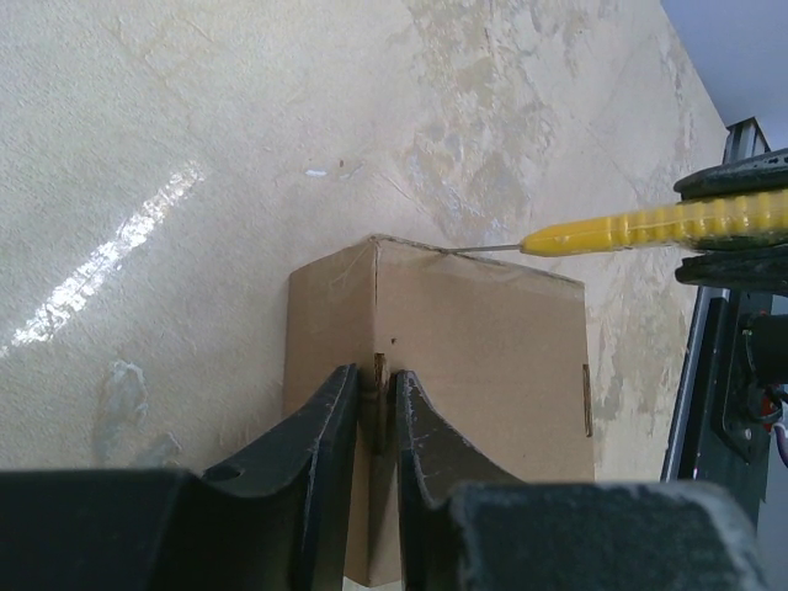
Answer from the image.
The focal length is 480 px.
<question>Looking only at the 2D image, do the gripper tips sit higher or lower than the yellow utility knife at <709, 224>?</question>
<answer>lower</answer>
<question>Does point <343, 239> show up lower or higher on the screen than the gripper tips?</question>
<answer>higher</answer>
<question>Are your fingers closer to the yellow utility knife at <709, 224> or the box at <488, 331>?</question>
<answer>the box</answer>
